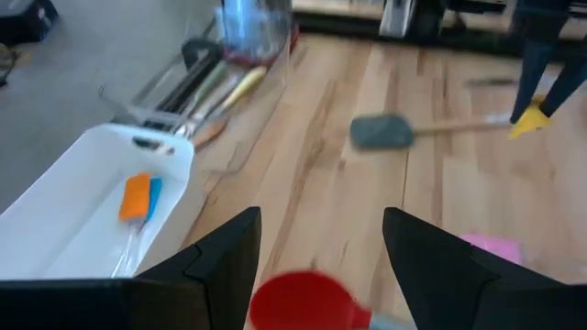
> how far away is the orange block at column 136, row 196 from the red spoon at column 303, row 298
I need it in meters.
0.227 meters
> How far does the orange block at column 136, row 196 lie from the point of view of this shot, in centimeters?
34.5 centimeters
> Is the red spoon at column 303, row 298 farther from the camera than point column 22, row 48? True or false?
false
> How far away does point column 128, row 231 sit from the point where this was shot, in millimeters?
333 millimeters
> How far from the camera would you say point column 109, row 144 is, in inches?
13.6 inches
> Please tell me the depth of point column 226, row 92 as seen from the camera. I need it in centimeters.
49.5 centimeters
